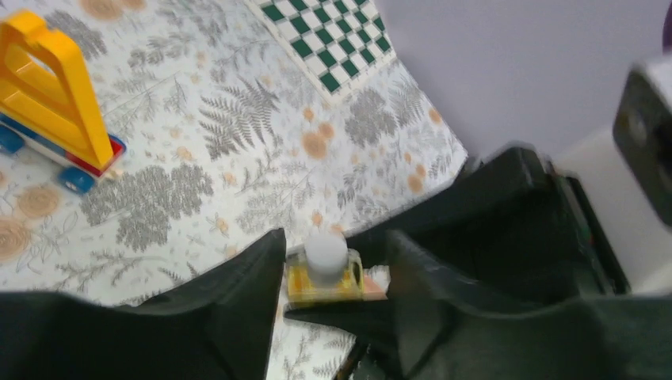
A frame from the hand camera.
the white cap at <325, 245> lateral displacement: Left 0.2 cm
